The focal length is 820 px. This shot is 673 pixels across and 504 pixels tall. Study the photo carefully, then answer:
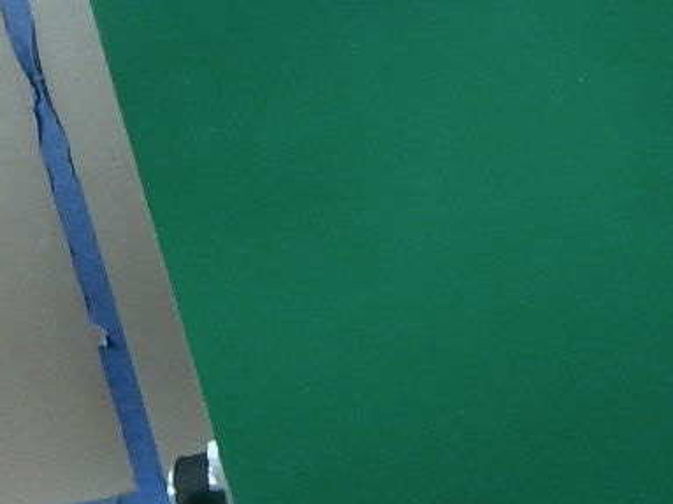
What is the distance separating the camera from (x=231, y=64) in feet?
0.63

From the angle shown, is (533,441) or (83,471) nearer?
(533,441)

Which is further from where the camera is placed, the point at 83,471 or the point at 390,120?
the point at 83,471

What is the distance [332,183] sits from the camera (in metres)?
0.20

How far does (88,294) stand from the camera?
0.927ft

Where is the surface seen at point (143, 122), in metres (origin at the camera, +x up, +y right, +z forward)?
(0.031, -0.045, 0.196)

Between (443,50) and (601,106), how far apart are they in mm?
39

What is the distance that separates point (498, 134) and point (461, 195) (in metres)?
0.02

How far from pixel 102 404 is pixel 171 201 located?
0.12 meters

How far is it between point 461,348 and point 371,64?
7.2cm

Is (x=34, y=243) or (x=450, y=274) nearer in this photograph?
(x=450, y=274)

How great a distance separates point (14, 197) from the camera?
0.28m

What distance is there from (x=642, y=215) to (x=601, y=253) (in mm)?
13

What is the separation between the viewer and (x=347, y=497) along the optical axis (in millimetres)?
207

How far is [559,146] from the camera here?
18.8 centimetres

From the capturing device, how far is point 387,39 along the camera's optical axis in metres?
0.19

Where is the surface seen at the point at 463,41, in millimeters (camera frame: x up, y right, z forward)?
(49, 29, 187)

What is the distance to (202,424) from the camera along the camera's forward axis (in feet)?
0.94

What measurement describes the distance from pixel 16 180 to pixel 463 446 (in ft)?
0.56

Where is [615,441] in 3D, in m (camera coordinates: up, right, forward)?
(-0.047, 0.069, 0.198)

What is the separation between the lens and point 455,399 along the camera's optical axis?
0.20 metres
